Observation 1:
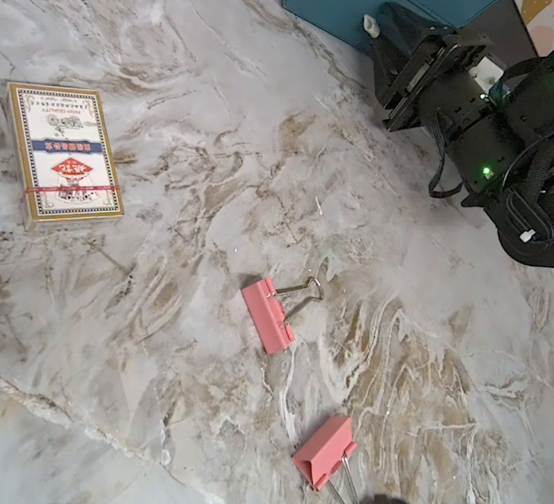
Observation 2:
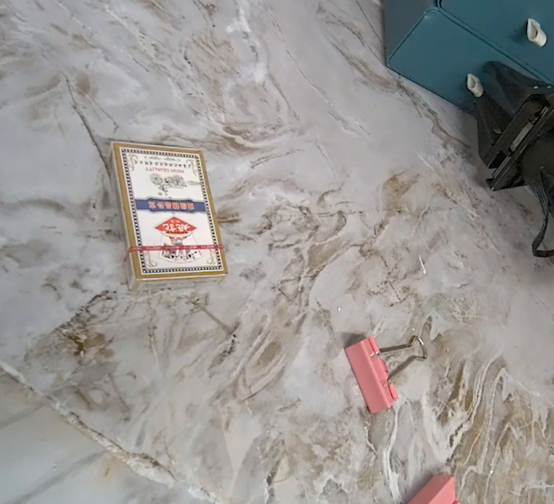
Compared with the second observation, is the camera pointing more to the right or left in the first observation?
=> right
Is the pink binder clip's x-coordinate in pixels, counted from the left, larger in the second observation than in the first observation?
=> yes
